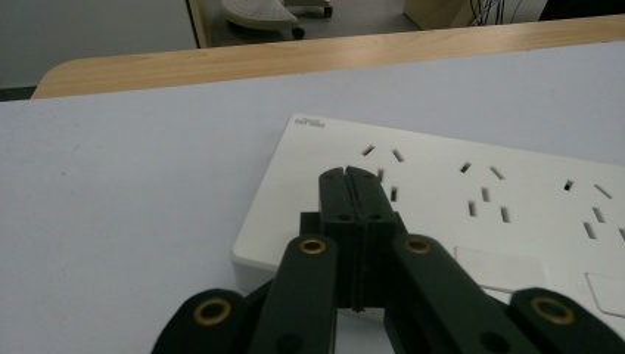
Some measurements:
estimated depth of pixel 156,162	172 millimeters.
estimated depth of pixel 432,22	1674 millimeters.
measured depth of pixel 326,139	153 millimeters.
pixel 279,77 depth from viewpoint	235 millimeters.
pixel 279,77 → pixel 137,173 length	119 millimeters.
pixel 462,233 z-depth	120 millimeters.
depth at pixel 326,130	158 millimeters.
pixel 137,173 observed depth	167 millimeters.
